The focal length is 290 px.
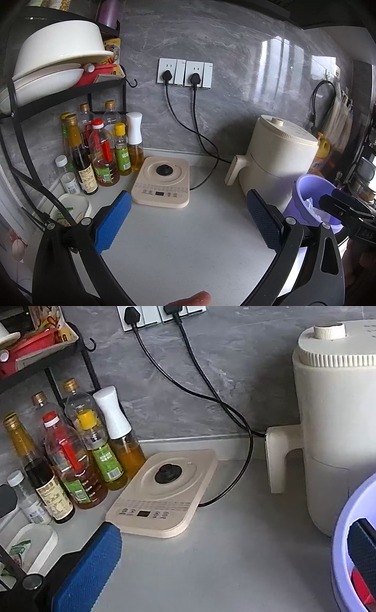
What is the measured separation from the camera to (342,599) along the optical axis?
0.457 feet

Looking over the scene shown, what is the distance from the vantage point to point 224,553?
399mm

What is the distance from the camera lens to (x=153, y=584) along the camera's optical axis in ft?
1.285

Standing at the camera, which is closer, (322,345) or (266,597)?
(322,345)

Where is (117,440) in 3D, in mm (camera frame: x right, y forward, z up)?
(-153, 606, 37)

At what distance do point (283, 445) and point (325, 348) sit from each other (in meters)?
0.164

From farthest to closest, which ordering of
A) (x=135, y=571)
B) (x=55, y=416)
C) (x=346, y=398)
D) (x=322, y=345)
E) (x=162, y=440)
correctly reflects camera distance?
1. (x=162, y=440)
2. (x=55, y=416)
3. (x=135, y=571)
4. (x=322, y=345)
5. (x=346, y=398)

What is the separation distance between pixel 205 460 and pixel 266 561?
25.9 centimetres

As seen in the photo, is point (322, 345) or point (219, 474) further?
point (219, 474)

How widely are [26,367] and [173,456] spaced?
0.355 meters

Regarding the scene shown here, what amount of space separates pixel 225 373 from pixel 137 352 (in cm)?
18.6

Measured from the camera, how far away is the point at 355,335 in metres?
0.258

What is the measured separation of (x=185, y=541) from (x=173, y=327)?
1.217 ft

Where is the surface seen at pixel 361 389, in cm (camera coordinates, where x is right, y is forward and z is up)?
(15.1, 21.4, 6.0)

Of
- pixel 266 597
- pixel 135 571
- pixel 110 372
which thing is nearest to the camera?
pixel 266 597

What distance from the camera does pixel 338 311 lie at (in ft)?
1.179

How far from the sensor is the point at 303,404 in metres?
0.283

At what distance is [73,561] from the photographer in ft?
0.284

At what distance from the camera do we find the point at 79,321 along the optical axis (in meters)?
0.553

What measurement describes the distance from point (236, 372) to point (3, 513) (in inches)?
17.16

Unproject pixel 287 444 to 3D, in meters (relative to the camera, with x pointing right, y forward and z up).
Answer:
(0.136, 0.376, 0.019)

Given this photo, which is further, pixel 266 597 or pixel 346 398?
pixel 266 597

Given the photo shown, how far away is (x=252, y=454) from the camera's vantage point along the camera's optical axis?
566 millimetres
